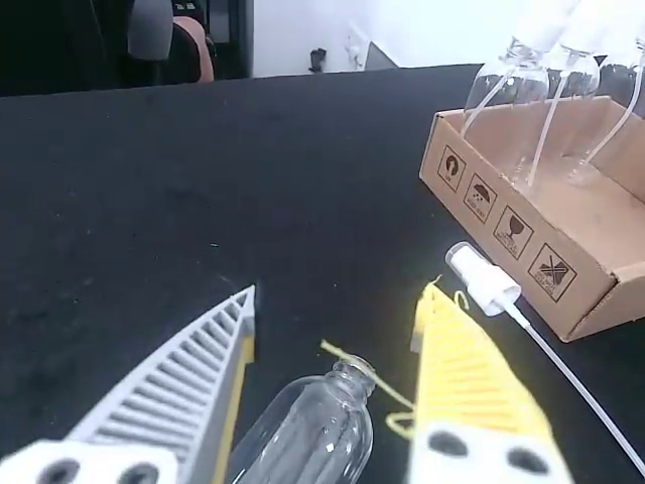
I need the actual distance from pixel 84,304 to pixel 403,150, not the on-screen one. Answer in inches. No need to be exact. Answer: about 11in
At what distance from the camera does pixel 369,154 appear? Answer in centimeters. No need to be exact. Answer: about 41cm
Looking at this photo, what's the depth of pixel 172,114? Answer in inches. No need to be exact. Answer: about 18in
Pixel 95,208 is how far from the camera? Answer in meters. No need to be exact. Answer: about 0.33m
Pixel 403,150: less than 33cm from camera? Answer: no
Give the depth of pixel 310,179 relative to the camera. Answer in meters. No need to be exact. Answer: about 0.38m
